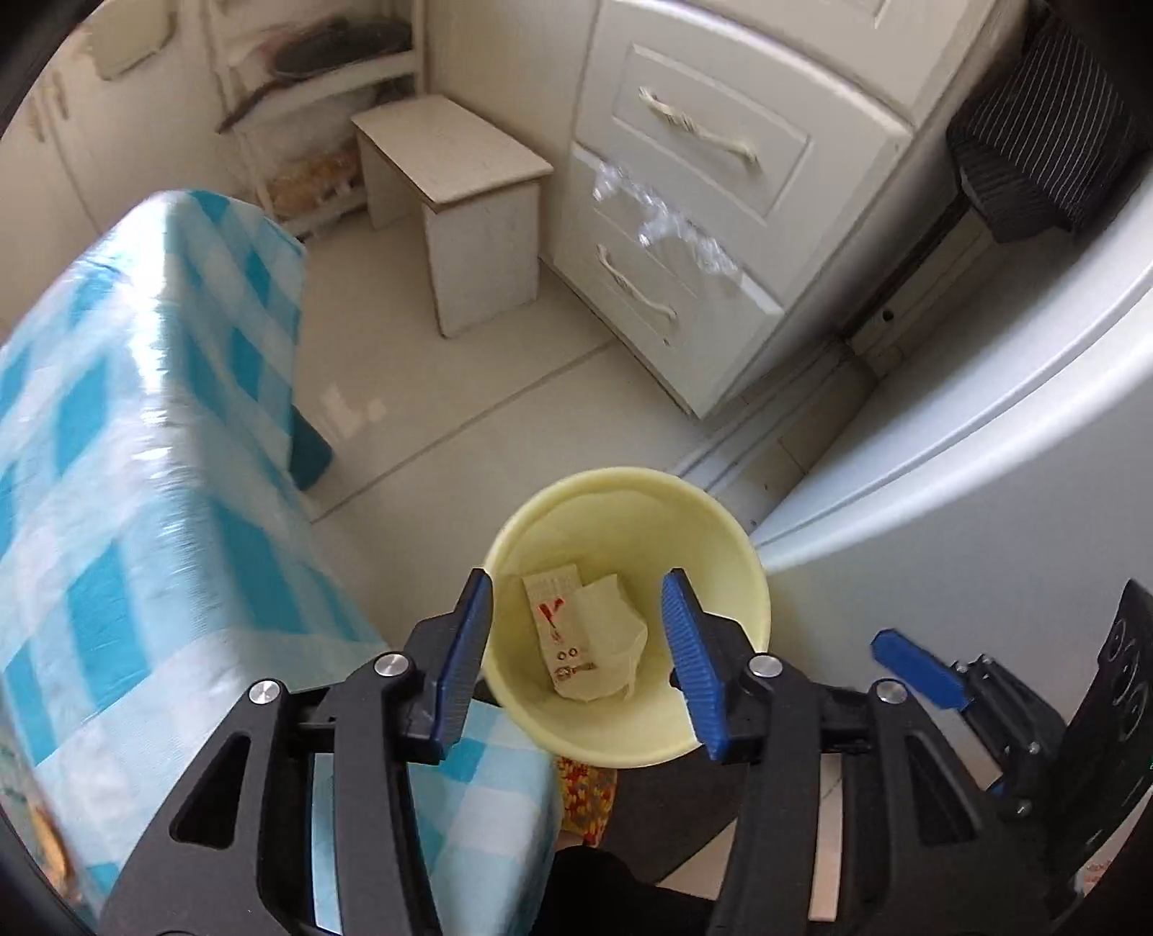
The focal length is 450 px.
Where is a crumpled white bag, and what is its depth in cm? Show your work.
Location: (613, 634)
Edge pixels: (539, 644), (640, 617)
Size in the image = √((640 − 539)² + (644 − 617)²) = 105 px
Actual size ≈ 12.2 cm
Distance from the camera = focal length × actual size ÷ size in the image = 450 × 12.2 ÷ 105 = 52.3 cm
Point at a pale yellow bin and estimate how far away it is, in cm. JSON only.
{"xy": [728, 533], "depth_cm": 32.5}
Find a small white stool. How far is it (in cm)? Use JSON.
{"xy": [462, 202], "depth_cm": 44.3}
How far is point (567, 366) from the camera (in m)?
0.667
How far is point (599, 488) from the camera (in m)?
0.331
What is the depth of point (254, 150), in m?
0.473
